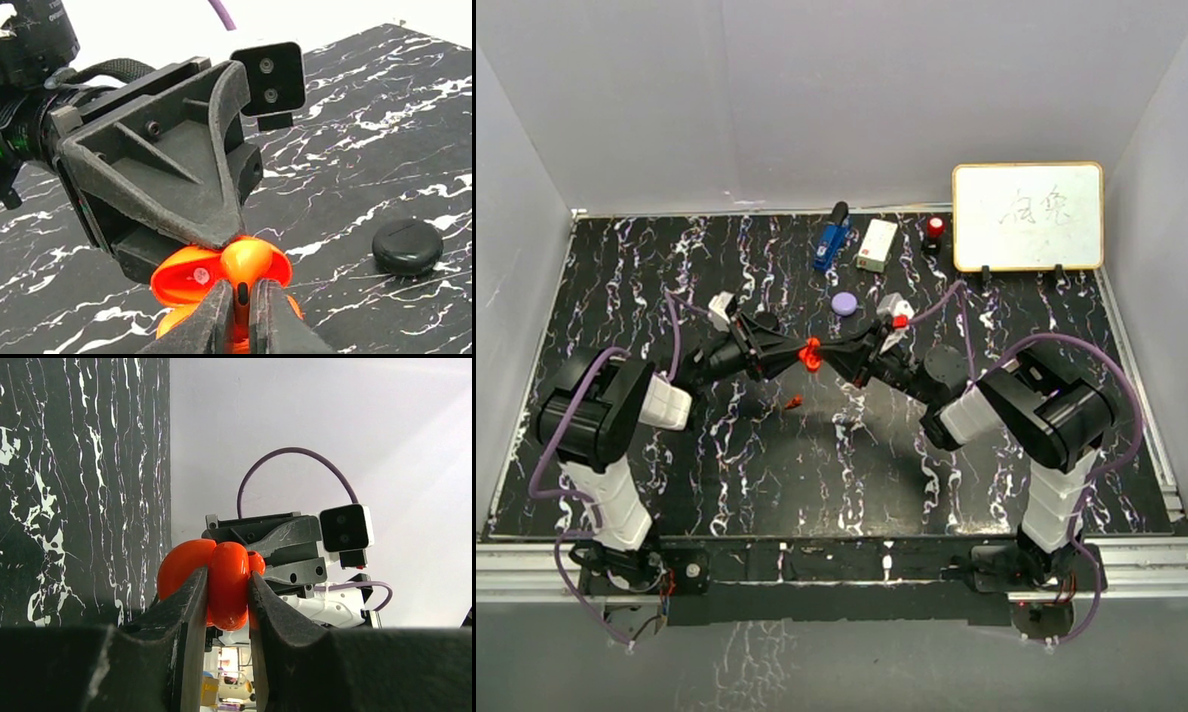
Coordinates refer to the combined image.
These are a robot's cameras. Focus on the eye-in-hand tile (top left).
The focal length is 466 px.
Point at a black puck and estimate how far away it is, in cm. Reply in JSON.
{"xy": [407, 245], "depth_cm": 32.3}
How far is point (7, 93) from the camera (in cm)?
24.7
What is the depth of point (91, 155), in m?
0.177
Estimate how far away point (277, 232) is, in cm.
39.4
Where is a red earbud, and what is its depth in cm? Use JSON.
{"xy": [252, 258], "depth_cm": 14.5}
